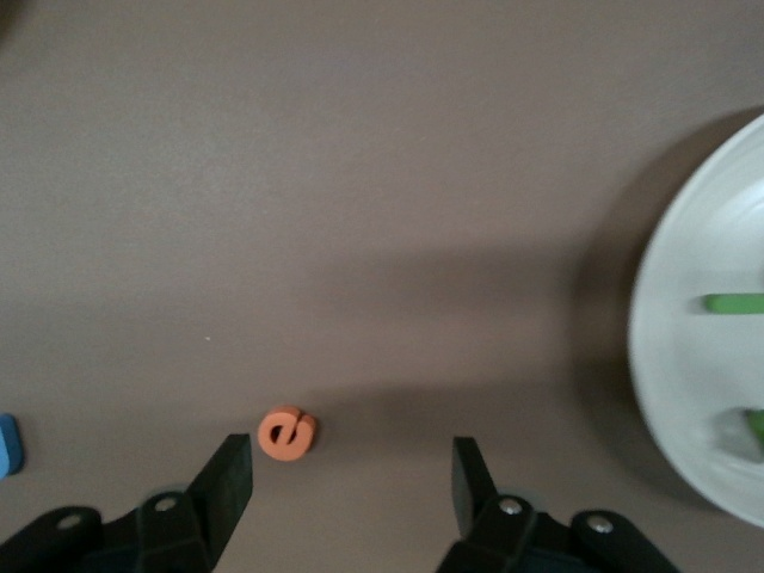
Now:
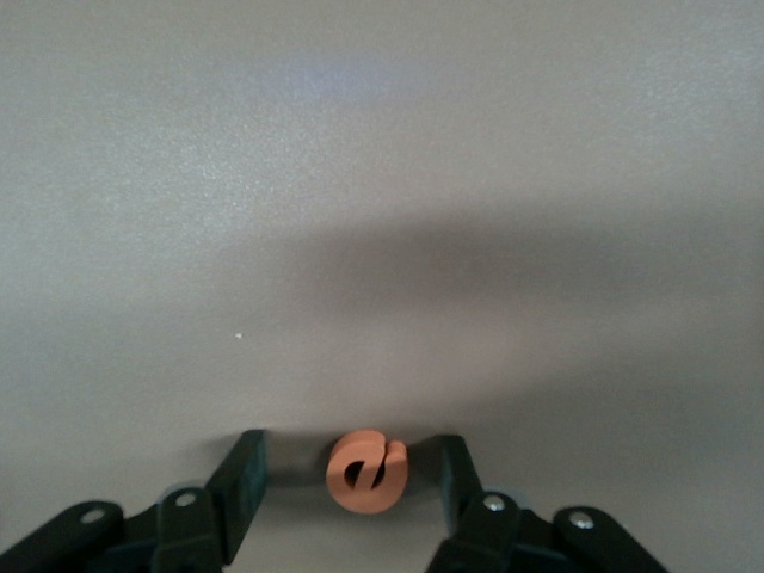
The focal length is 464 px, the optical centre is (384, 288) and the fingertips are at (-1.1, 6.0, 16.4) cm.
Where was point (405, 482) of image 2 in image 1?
[310, 441]
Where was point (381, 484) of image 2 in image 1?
[293, 441]
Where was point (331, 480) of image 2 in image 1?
[261, 437]
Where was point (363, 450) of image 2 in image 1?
[283, 418]
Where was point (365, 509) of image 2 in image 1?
[283, 457]
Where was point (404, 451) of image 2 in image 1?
[311, 420]
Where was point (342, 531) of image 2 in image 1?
[268, 472]
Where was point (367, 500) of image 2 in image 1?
[284, 452]
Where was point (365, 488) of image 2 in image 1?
[283, 444]
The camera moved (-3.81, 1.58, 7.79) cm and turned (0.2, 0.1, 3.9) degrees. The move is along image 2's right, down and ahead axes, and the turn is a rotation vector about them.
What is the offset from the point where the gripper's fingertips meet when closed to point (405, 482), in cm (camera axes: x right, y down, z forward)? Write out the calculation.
Match in image 1: (310, 441)
Lens distortion: small
Corrected for the turn = (310, 441) rotated by (-0.2, -0.1, -3.9) degrees = (320, 448)
Parallax in x = 320 − 405 = -85 px
Pixels from centre = 320 − 384 = -64 px
Depth = (focal length × move right − pixels from centre × move ahead) ÷ parallax = (464 × (-3.81) − (-64) × 7.79) ÷ (-85) = (-1767.84 − (-498.56)) ÷ (-85) = -1269.28 ÷ (-85) = 14.9 cm
Right of the camera = (x − centre x) × depth ÷ focal length = (405 − 384) × 14.9 ÷ 464 = 0.7 cm
Down from the camera = (y − centre y) × depth ÷ focal length = (482 − 288) × 14.9 ÷ 464 = 6.2 cm
Offset = (right, down, depth) − fingertips = (0.7, 6.2, 14.9) − (-1.1, 6.0, 16.4) = (1.8, 0.2, -1.5) cm
Would the fingertips close on that exact spot? yes
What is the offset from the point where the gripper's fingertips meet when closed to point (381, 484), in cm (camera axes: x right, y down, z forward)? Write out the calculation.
Match in image 1: (293, 441)
Lens distortion: small
Corrected for the turn = (293, 441) rotated by (-0.2, -0.1, -3.9) degrees = (303, 449)
Parallax in x = 303 − 381 = -78 px
Pixels from centre = 303 − 384 = -81 px
Depth = (focal length × move right − pixels from centre × move ahead) ÷ parallax = (464 × (-3.81) − (-81) × 7.79) ÷ (-78) = (-1767.84 − (-630.99)) ÷ (-78) = -1136.85 ÷ (-78) = 14.6 cm
Right of the camera = (x − centre x) × depth ÷ focal length = (381 − 384) × 14.6 ÷ 464 = -0.1 cm
Down from the camera = (y − centre y) × depth ÷ focal length = (484 − 288) × 14.6 ÷ 464 = 6.2 cm
Offset = (right, down, depth) − fingertips = (-0.1, 6.2, 14.6) − (-1.1, 6.0, 16.4) = (1.0, 0.2, -1.8) cm
Would the fingertips close on that exact spot? yes
